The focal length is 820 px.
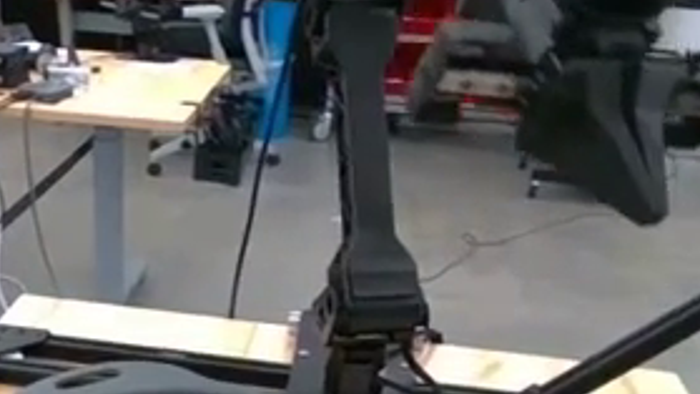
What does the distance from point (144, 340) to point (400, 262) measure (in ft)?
1.032

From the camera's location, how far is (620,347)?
2.429ft

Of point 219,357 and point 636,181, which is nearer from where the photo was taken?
point 636,181

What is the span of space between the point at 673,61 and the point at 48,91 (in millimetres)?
1909

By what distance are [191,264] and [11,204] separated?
941 millimetres

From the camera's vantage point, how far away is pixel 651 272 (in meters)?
3.420

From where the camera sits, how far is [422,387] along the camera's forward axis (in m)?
0.807

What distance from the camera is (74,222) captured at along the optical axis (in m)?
3.270

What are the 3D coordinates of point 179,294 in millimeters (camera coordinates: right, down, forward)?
(-605, 344, 2801)

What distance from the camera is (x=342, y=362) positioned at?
29.71 inches

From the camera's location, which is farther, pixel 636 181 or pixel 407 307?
pixel 407 307

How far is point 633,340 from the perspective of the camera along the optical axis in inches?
29.03

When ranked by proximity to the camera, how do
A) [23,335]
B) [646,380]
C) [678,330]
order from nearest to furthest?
[678,330] < [23,335] < [646,380]

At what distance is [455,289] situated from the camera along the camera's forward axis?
3.086 m

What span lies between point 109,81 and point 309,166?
6.449 ft

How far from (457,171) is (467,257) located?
1068mm

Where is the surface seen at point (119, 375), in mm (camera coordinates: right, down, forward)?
(-116, 89, 389)

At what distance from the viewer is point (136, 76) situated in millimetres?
2401

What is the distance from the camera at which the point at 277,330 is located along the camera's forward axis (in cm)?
92.6

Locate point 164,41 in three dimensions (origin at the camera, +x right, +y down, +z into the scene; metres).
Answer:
(-0.638, -0.524, 2.784)

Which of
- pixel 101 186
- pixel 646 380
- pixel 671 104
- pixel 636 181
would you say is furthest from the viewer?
pixel 101 186

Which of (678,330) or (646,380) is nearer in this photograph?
(678,330)

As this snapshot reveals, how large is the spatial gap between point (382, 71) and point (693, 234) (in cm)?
346.1
